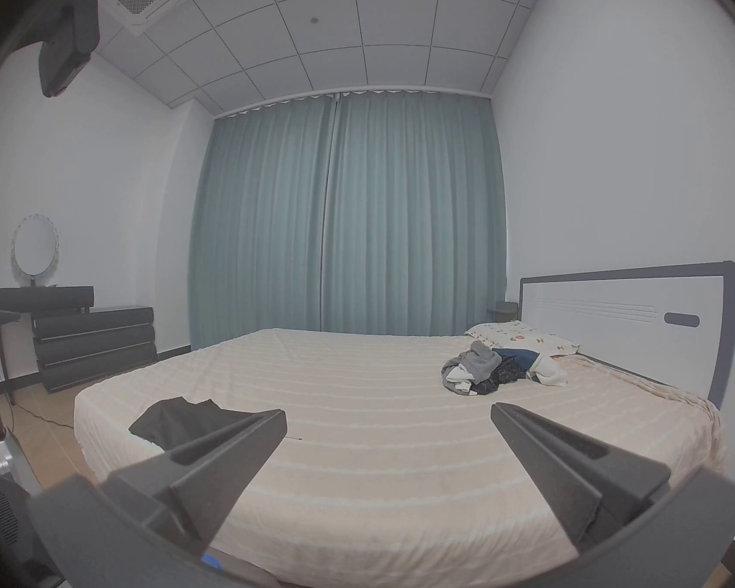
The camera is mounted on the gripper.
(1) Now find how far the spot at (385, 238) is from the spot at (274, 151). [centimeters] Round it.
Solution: 154
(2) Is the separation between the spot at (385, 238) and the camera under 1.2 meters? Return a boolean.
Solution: false
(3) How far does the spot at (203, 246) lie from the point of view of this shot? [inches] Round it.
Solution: 85
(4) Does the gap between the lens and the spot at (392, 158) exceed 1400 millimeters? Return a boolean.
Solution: true
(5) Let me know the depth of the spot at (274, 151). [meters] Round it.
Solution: 2.05
